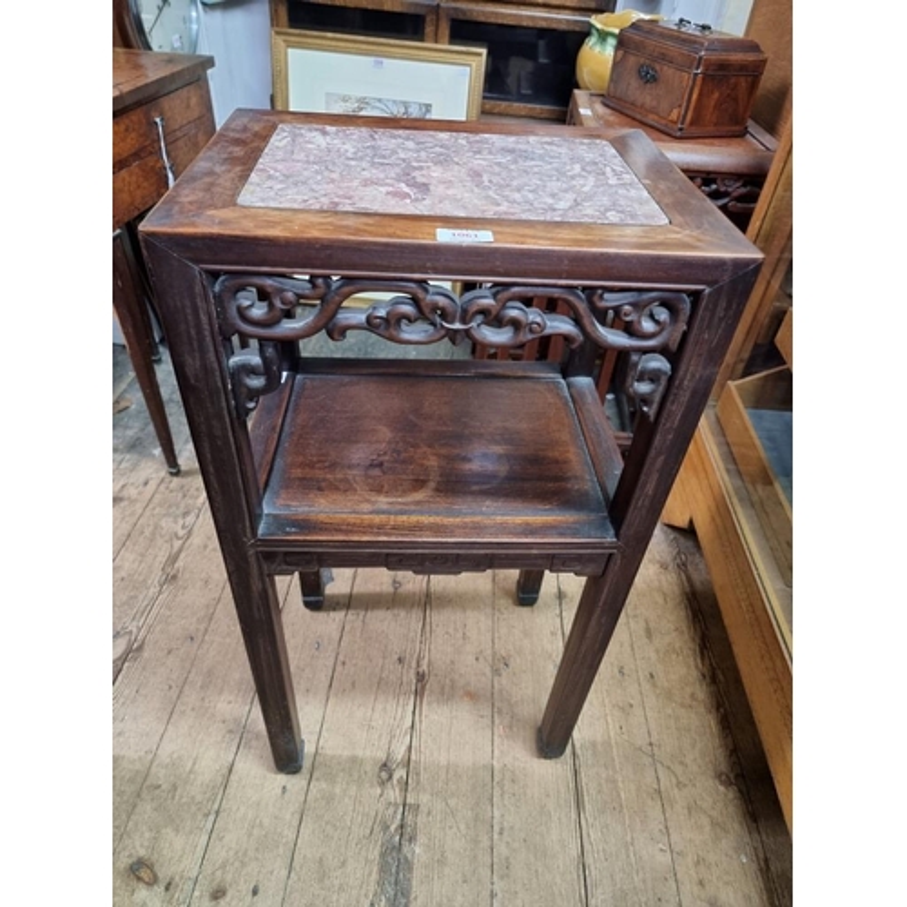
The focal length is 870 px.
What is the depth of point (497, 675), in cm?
128.3
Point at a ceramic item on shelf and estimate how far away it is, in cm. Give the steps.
Position in the image: (603, 48)
Edge pixels: (581, 87), (624, 9)
Size in the image = √((624 − 581)² + (87 − 9)²) = 89 px
Real size ≈ 15.2 cm
Distance from the camera = focal length × real size / size in the image = 870 × 15.2 / 89 = 148.6 cm
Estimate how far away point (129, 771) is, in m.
1.147
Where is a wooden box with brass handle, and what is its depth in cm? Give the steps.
Position in the image: (684, 78)
Edge pixels: (612, 68), (757, 87)
Size in the image = √((757 − 612)² + (87 − 68)²) = 146 px
Real size ≈ 21.7 cm
Distance from the camera = focal length × real size / size in the image = 870 × 21.7 / 146 = 129.3 cm
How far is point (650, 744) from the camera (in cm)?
121.2
